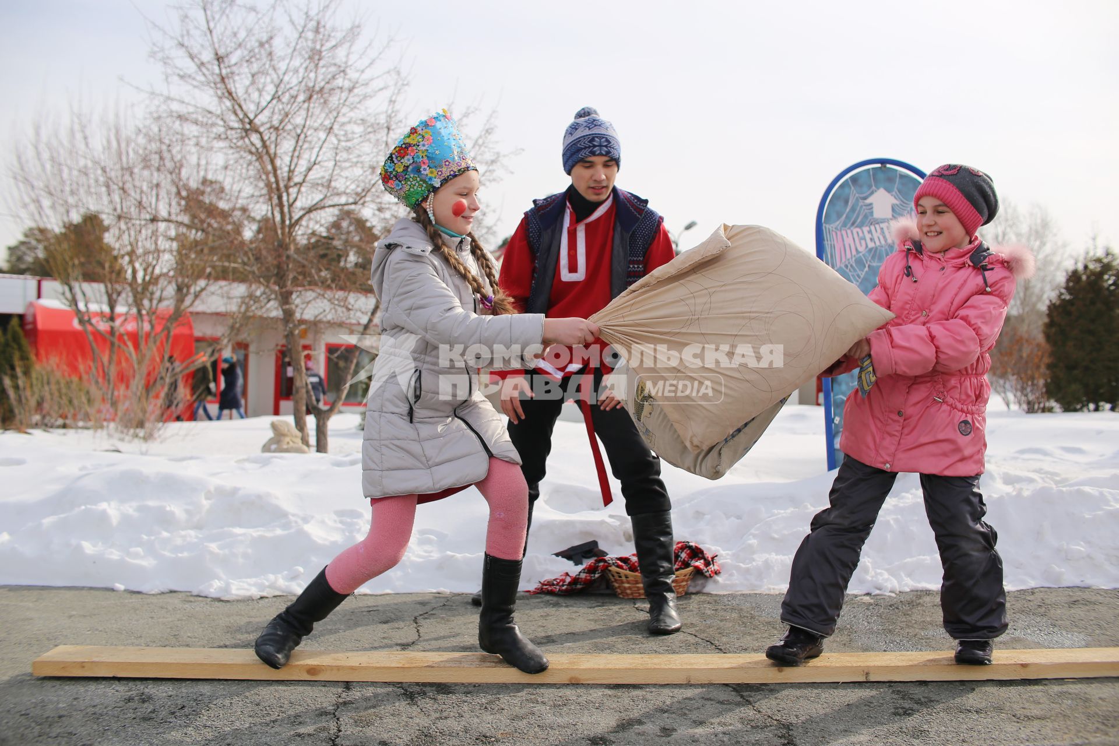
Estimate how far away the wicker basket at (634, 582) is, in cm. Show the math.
Opposite edges: (604, 572), (694, 572)
Physical size ≈ 39.6 cm
Size in pixels = 694 - 604 = 90 px
Focal length ≈ 800 px
Depth = focal length × physical size / size in pixels = 800 × 39.6 / 90 = 352.0 cm
